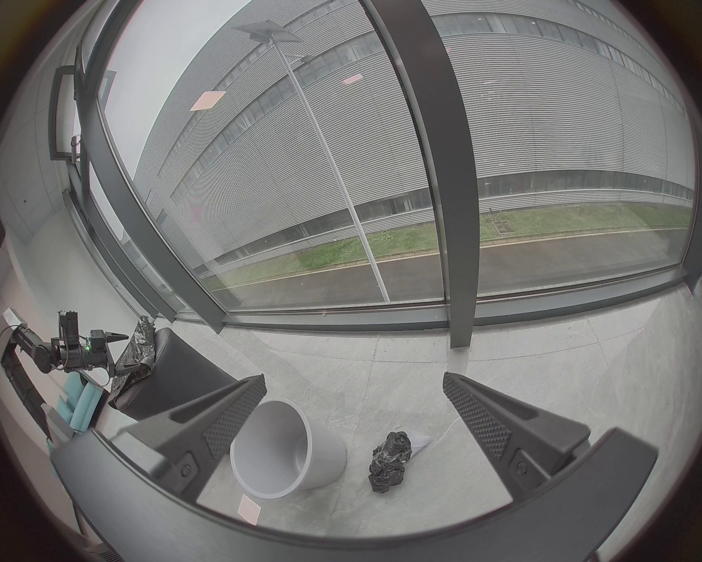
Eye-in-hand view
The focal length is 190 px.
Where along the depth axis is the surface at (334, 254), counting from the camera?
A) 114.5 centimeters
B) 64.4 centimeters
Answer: B)
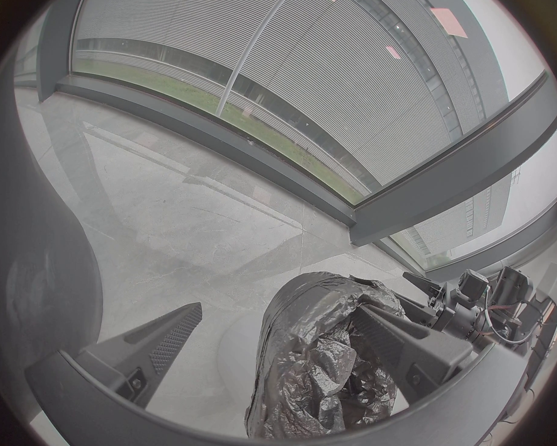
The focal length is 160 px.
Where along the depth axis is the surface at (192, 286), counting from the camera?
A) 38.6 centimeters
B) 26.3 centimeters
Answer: B)
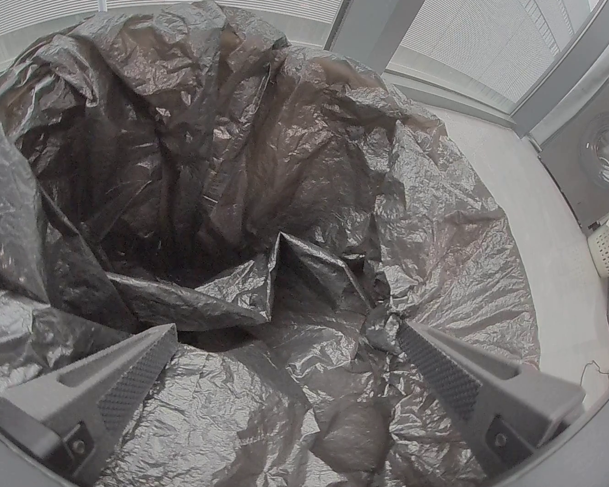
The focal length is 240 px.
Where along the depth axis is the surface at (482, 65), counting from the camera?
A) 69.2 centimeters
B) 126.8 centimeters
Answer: A)
